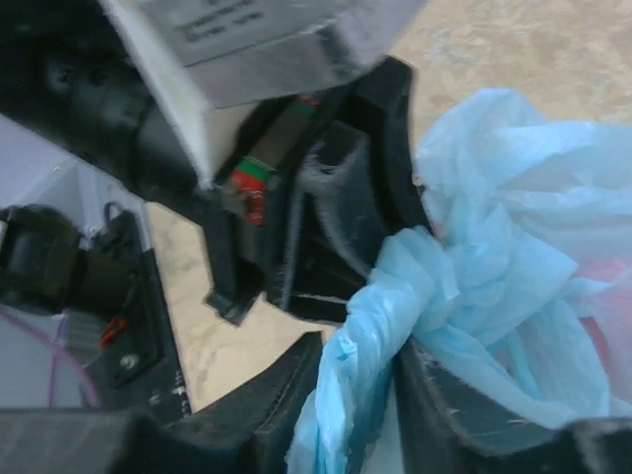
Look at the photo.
teleop check: sideways distance from claw to the plastic bag @ (577,296)? Answer in a sentence.
Measured left/right from the fingertips, the plastic bag @ (577,296) sits 9.5 centimeters right.

how much further does the gripper need to advance to be level with the plastic bag @ (577,296)
Answer in a sentence.
Along the tool axis, the plastic bag @ (577,296) sits beyond the tool tip by 4.7 centimeters.

